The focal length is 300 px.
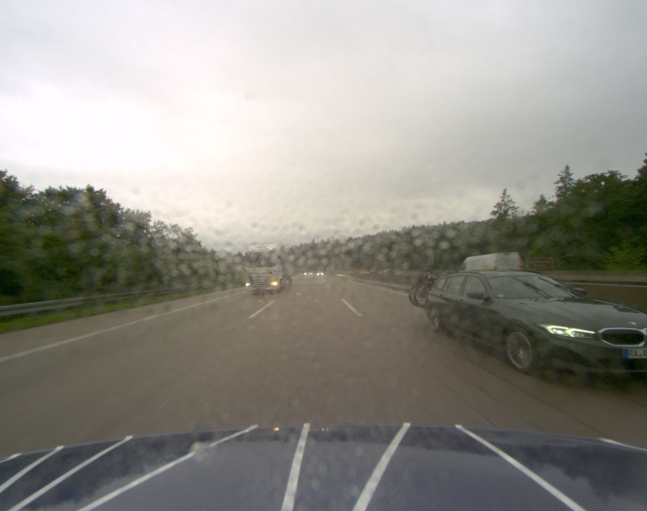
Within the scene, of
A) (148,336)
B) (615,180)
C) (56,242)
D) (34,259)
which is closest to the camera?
(148,336)

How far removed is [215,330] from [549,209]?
86826 millimetres

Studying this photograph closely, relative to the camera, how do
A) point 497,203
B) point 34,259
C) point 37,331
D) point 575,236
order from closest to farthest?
point 37,331 < point 34,259 < point 575,236 < point 497,203

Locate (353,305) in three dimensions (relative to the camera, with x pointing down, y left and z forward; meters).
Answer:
(2.36, -1.33, 13.73)

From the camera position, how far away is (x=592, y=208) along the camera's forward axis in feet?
160

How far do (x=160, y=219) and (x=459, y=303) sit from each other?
7795 cm

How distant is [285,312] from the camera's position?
465 inches

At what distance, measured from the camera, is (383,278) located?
2882 cm

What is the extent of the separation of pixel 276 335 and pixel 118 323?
21.7ft

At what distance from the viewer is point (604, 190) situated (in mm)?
52841

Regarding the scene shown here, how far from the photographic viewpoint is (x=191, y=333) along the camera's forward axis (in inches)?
322

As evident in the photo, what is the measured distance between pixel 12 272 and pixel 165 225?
63174 mm

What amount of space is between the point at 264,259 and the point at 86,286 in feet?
38.2

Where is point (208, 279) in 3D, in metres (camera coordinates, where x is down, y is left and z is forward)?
(2.91, 14.00, 34.79)

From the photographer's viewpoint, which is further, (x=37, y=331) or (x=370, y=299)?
(x=370, y=299)

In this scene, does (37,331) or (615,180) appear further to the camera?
(615,180)

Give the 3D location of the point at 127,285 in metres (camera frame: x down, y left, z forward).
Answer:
(1.95, 12.63, 18.12)

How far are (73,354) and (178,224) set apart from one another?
71268 millimetres

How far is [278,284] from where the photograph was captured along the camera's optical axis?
21734 millimetres

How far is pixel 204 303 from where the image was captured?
651 inches

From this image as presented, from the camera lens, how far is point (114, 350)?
641 cm

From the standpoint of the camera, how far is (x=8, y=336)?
8.10m

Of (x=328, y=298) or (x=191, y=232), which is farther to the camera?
(x=191, y=232)
